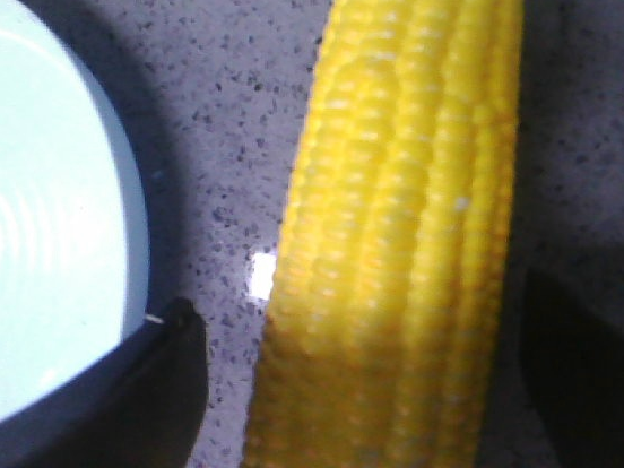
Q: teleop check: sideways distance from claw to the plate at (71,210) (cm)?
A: 9.2 cm to the left, more or less.
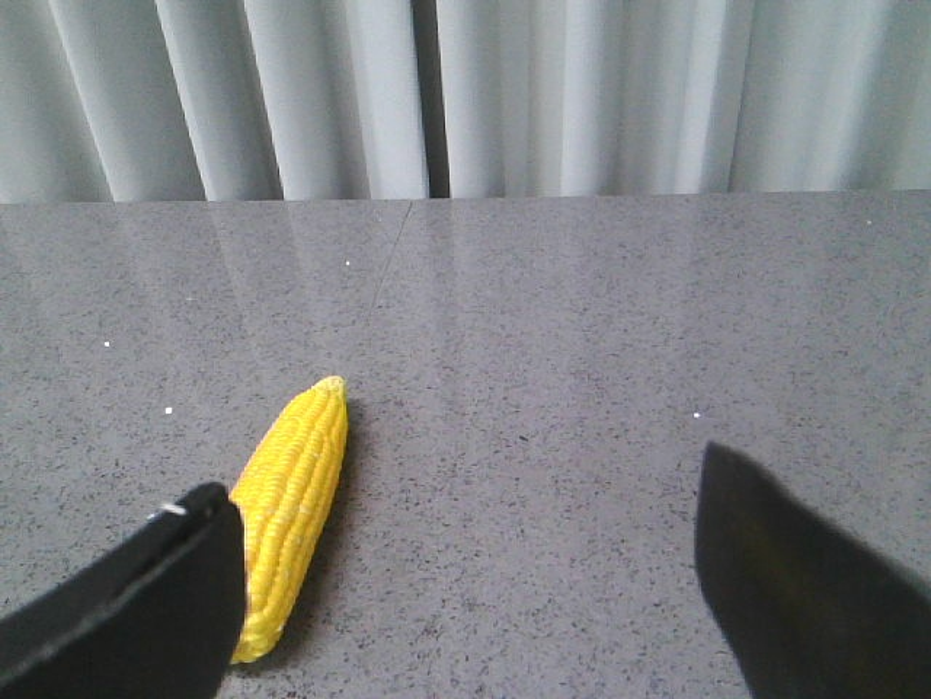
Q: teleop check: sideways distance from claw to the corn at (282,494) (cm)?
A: 8.8 cm to the left, more or less.
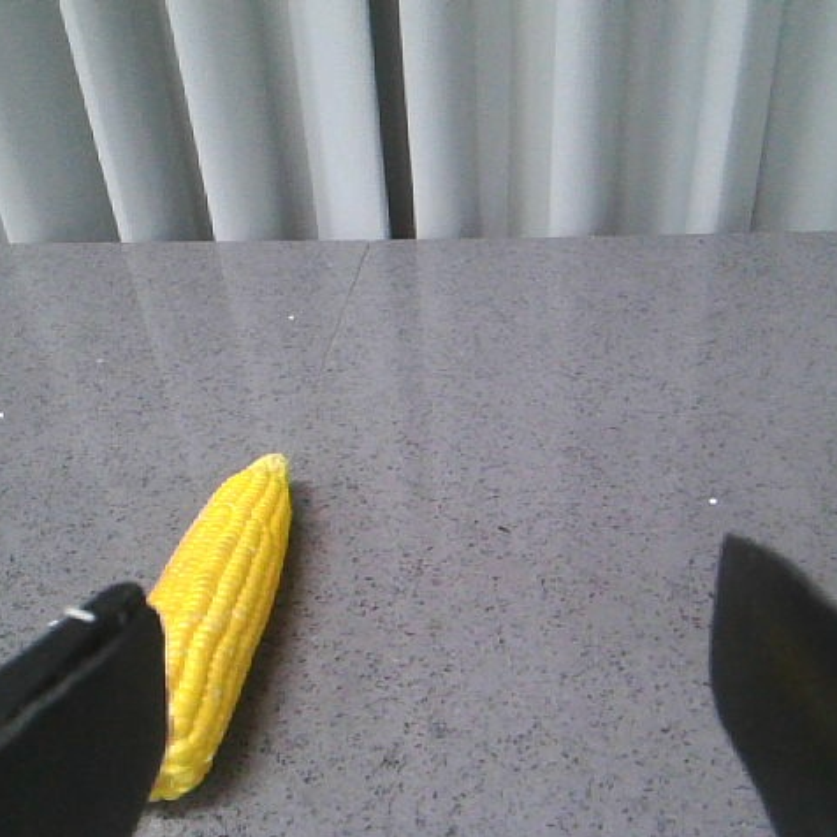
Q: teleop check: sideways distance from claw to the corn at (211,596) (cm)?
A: 8.8 cm to the left, more or less.
